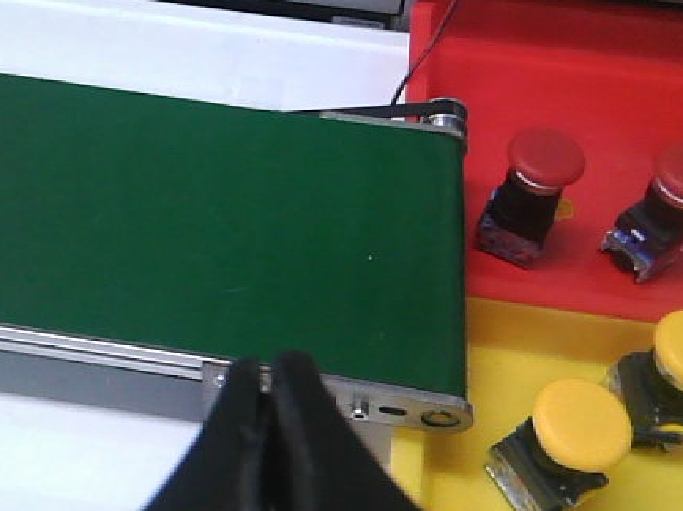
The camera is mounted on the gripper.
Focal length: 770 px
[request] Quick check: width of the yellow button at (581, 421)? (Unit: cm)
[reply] 3.6 cm
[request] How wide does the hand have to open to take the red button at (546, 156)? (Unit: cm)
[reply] 3.6 cm
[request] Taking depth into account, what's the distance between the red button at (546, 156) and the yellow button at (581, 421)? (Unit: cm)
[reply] 13.9 cm
